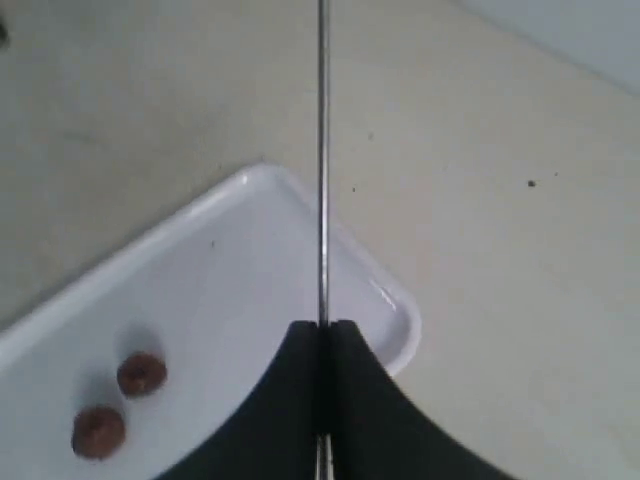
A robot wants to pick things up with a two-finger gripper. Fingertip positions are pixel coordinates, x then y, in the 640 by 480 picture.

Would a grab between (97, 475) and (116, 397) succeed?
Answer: Yes

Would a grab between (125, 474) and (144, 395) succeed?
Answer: No

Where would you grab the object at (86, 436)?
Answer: [[94, 400], [115, 468]]

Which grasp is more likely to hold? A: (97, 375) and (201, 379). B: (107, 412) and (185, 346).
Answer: A

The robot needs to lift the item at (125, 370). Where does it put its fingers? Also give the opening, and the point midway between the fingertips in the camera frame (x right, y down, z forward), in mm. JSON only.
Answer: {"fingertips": [[119, 355], [178, 404]], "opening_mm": 57, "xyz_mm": [-105, 97, 305]}

